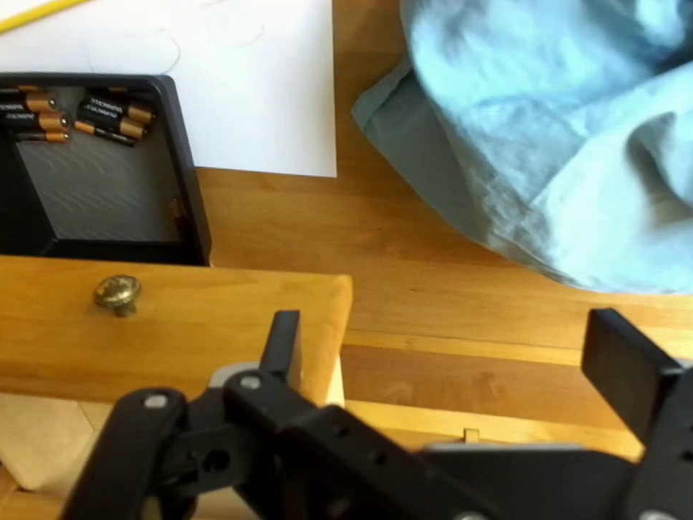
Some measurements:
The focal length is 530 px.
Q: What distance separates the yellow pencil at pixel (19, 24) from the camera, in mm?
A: 360 millimeters, roughly.
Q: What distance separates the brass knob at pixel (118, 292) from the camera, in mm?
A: 249 millimeters, roughly.
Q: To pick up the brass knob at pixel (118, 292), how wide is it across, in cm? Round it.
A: Somewhere near 2 centimeters.
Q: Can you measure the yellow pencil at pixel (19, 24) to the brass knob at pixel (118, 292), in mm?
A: Around 238 millimeters, point to point.
